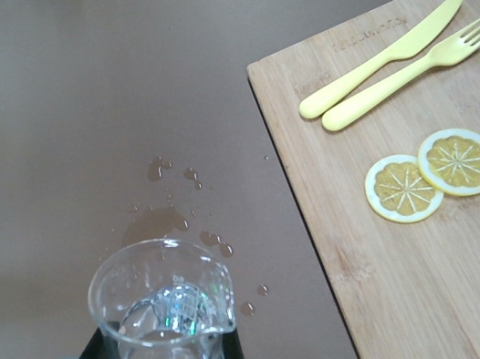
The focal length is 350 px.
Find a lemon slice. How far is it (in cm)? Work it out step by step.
Pixel: (401, 195)
Edges: (378, 162), (422, 219)
Apparent size = √((422 - 378)² + (219 - 162)²) = 72 px
Real size ≈ 5.8 cm
Depth = focal length × real size / apparent size = 350 × 5.8 / 72 = 28.2 cm
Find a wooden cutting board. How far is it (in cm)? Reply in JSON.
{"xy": [406, 281], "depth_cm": 27.3}
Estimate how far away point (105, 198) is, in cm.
40.3
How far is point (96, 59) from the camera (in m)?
0.469
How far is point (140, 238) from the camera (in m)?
0.375
